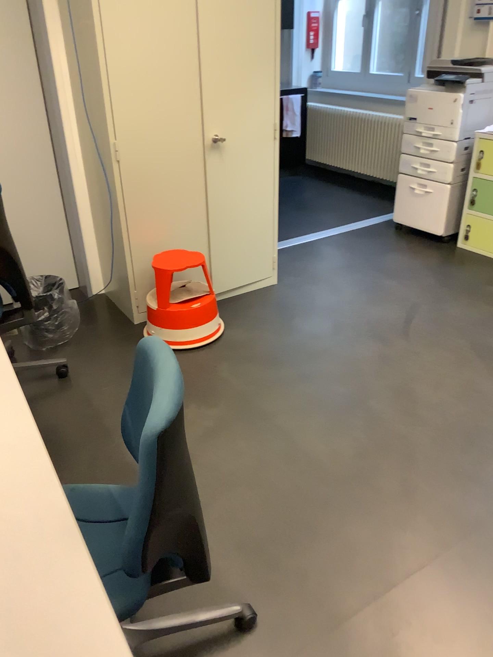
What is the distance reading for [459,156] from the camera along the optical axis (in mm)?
3875

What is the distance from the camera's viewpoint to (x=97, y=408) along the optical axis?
7.87ft

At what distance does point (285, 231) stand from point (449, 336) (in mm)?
1912

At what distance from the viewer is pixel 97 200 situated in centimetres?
300

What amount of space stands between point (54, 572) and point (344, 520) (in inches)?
47.3

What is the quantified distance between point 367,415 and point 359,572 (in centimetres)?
78

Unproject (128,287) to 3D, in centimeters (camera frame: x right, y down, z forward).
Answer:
(-66, -19, 308)

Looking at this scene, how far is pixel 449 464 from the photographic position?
2.05 m

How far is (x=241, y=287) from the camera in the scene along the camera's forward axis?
3.41m

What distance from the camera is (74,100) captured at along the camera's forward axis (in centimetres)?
268

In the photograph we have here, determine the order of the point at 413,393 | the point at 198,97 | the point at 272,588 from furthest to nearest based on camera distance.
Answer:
the point at 198,97
the point at 413,393
the point at 272,588

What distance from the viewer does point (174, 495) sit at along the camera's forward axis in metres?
1.14

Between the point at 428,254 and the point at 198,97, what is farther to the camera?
the point at 428,254

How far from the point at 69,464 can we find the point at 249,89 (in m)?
2.10

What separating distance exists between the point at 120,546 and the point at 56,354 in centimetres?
187

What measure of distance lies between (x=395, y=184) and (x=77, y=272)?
2519mm

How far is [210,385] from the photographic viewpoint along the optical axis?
256cm

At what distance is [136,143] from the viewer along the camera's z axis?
8.81 ft

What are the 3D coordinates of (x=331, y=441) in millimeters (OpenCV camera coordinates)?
(344, 482, 2186)

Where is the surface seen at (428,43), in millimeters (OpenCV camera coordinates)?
(1342, -2033, 3984)

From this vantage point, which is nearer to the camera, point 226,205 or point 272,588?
point 272,588

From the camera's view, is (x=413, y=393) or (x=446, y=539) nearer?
(x=446, y=539)

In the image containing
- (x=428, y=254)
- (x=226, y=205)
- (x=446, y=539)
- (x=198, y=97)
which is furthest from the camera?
(x=428, y=254)
